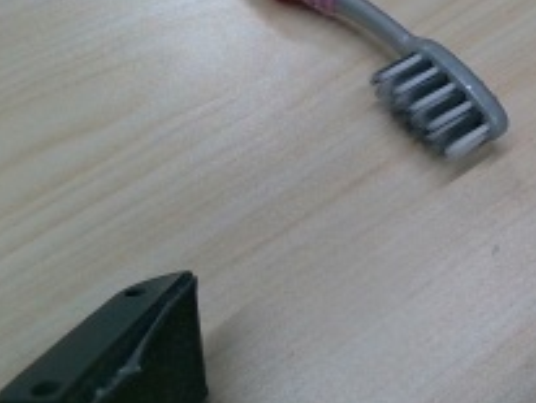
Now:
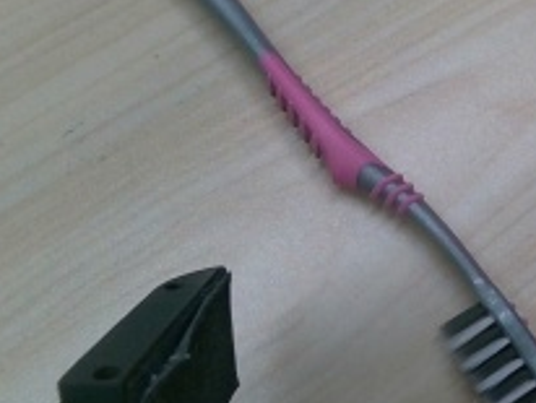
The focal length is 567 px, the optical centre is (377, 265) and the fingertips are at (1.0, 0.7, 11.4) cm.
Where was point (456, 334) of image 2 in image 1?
[383, 72]
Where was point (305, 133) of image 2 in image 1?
out of view
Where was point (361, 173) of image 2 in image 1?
out of view
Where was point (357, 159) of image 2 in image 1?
out of view
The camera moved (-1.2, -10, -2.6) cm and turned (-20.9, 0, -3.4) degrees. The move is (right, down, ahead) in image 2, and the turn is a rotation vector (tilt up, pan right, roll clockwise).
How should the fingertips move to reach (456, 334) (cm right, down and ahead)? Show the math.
Match in image 1: (383, 72)
Lens distortion: small
Without the rotation = (383, 72) rotated by (20.9, 0, 3.4) degrees = (406, -205)
Parallax in y = -205 - 334 = -539 px
Pixels from centre = -205 - 265 = -470 px
Depth = (focal length * move down - pixels from centre * move ahead) / parallax = (567 * (-10) - (-470) * (-2.6)) / (-539) = (-5670 - 1222) / (-539) = -6892 / (-539) = 12.8 cm
Right of the camera = (x - centre x) * depth / focal length = (456 - 377) * 12.8 / 567 = 1.8 cm
Down from the camera = (y - centre y) * depth / focal length = (334 - 265) * 12.8 / 567 = 1.6 cm
From the fingertips = (right, down, depth) - fingertips = (1.8, 1.6, 12.8) - (1.0, 0.7, 11.4) = (0.8, 0.9, 1.4) cm
Would closing now pinch that exact spot? maybe
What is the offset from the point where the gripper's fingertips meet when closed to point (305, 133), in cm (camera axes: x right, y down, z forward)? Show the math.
Match in image 1: out of view, so can't triangulate
Depth by eye: about 14.0 cm
Right of the camera = (x - centre x) * depth / focal length = (305 - 377) * 14.0 / 567 = -1.8 cm
Down from the camera = (y - centre y) * depth / focal length = (133 - 265) * 14.0 / 567 = -3.3 cm
From the fingertips = (right, down, depth) - fingertips = (-1.8, -3.3, 14.0) - (1.0, 0.7, 11.4) = (-2.8, -4.0, 2.6) cm
Would closing now pinch that exact spot? no
